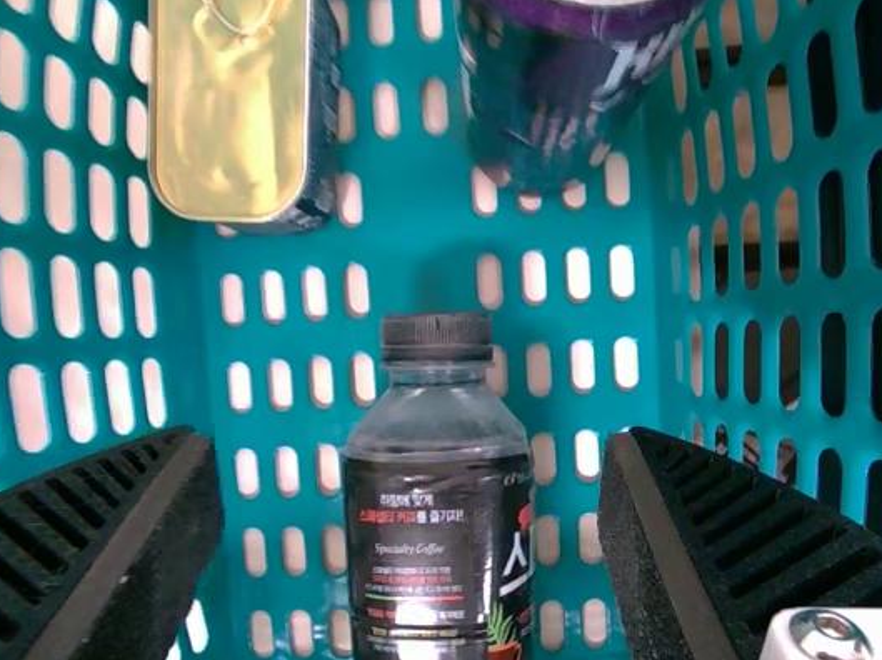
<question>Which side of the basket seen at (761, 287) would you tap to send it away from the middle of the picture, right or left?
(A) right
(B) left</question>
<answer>(B)</answer>
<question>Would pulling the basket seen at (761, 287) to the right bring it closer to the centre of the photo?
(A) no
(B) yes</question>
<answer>(A)</answer>
